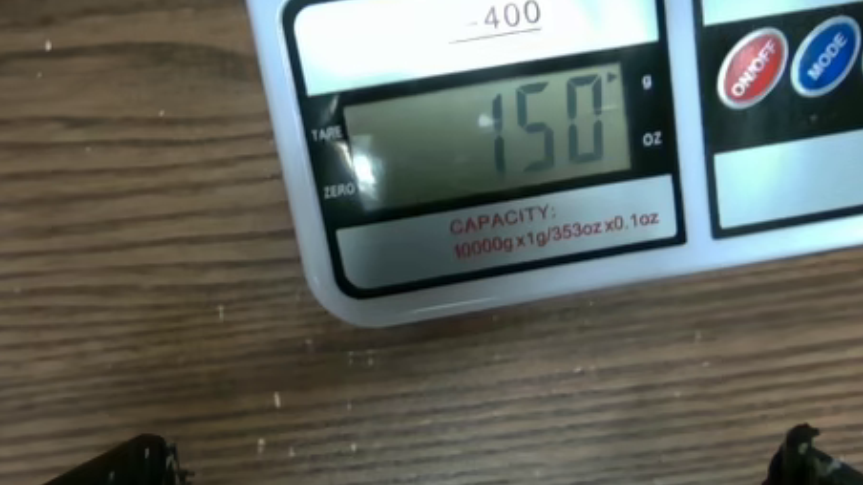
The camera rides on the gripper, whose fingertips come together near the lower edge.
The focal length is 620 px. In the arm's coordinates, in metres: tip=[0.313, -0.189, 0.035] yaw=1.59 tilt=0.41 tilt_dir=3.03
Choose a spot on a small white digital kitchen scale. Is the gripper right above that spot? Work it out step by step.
Small white digital kitchen scale: pixel (671, 100)
Going straight down, the gripper lands at: (466, 396)
Gap right in the image ≈ 0.037 m
Gap up in the image ≈ 0.061 m
Image right, in the arm's axes = (cos(yaw), sin(yaw)) = (cos(1.59), sin(1.59)) = (-0.019, 1.000)
Image up, in the arm's axes = (-sin(yaw), cos(yaw)) = (-1.000, -0.019)
Move = gap right × image right + gap up × image up = 0.037 × (-0.019, 1.000) + 0.061 × (-1.000, -0.019) = (-0.062, 0.036) m
Goal = tip + move = (0.313, -0.189) + (-0.062, 0.036) = (0.251, -0.153) m
Length of the move = √((-0.062)² + 0.036²) = 0.072 m
Lined up (within 0.02 m)? 0.072 ≥ 0.02, so no
